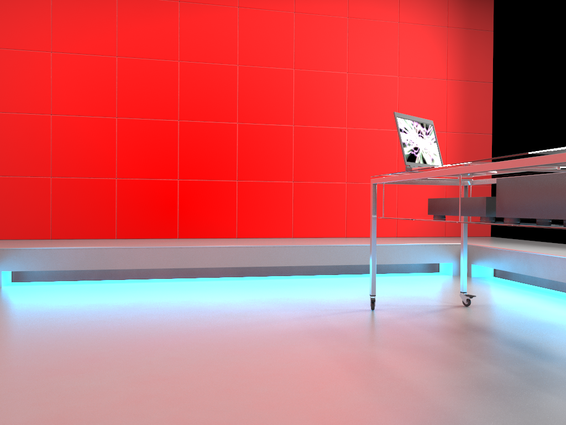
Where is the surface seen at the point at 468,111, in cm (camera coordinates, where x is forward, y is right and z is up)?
(473, 179, 97)

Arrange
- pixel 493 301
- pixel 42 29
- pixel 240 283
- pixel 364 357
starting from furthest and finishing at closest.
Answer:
pixel 42 29, pixel 240 283, pixel 493 301, pixel 364 357

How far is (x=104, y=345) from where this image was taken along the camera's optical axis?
1.86m

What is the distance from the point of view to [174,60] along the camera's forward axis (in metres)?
4.13

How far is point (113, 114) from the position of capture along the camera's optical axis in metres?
4.03

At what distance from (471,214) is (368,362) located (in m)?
0.73

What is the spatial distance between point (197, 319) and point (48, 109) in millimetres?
2562

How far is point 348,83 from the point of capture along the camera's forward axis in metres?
4.46

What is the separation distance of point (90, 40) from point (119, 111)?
0.61 metres

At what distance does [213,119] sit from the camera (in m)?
4.20

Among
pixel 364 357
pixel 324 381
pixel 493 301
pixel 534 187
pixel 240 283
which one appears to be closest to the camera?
pixel 324 381

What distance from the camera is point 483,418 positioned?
1233mm

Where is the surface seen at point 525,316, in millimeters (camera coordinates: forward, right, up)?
(2398, 1189, -510)

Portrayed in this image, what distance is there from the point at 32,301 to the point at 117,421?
5.84 feet

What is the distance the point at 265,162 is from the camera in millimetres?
4307

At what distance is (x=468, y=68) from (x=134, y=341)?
163 inches

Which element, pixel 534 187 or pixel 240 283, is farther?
pixel 240 283

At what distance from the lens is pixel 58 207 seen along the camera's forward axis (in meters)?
3.95

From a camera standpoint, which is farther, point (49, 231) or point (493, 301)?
point (49, 231)

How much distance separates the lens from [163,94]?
4115 millimetres

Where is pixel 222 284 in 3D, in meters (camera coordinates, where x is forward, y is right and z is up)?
(3.33, -0.41, -0.49)

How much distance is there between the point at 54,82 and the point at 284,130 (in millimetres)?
1915

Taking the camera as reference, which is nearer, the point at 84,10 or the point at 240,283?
the point at 240,283
